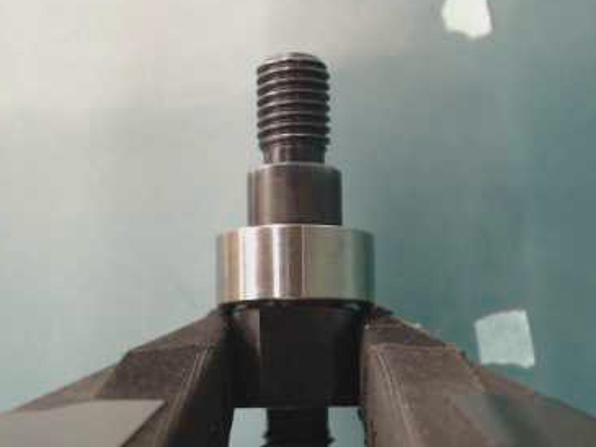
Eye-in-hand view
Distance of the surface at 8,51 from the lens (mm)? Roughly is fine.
285 mm
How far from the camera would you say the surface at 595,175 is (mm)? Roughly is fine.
241 mm
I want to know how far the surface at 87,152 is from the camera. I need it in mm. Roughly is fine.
267 mm
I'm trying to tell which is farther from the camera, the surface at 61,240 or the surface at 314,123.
The surface at 61,240
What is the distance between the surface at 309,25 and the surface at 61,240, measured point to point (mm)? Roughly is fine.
82 mm
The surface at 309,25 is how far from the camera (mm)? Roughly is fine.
273 mm
